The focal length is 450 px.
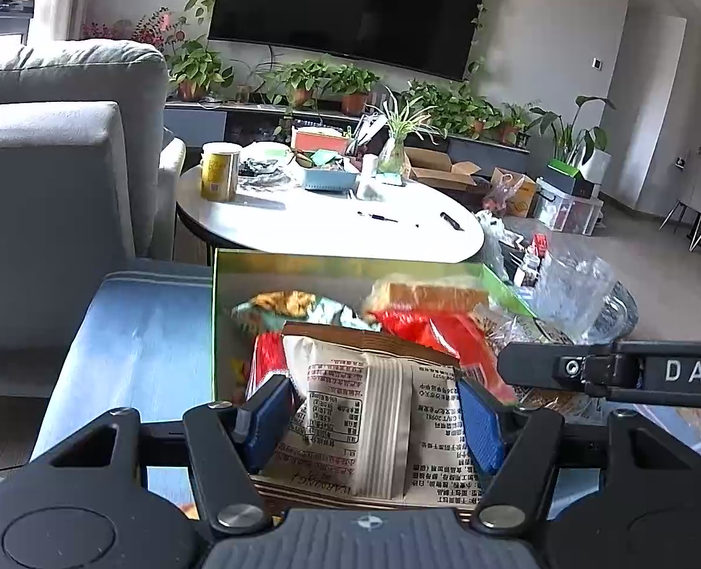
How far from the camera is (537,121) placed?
2771 mm

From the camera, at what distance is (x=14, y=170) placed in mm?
359

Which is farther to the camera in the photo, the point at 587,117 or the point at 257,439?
the point at 587,117

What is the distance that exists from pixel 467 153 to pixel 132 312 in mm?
2579

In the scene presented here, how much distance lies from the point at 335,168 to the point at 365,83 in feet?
4.890

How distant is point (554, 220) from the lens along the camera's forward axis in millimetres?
2631

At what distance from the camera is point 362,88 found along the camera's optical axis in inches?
91.31

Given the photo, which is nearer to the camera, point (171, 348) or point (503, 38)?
point (171, 348)

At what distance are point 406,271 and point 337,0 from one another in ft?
7.588

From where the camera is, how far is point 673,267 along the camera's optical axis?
2.778 meters

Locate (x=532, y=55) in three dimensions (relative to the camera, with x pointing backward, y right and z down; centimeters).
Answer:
(-264.5, 125.9, -160.5)

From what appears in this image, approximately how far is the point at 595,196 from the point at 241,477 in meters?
3.202

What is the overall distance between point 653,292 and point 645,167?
199.4 centimetres

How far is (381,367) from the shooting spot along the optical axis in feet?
0.465

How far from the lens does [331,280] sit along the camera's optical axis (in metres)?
0.413

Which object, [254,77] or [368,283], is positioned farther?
[254,77]

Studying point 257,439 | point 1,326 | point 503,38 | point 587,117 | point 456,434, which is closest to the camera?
point 257,439

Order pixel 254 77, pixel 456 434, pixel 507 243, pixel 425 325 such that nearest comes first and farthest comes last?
pixel 456 434
pixel 425 325
pixel 507 243
pixel 254 77

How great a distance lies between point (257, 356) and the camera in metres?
0.268

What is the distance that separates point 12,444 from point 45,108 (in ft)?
2.310

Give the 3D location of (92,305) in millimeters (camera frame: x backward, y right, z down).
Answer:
(-375, -247, 20)

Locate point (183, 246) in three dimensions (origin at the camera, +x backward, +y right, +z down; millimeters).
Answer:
(-890, -349, -79)

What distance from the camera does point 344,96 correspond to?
7.655 feet
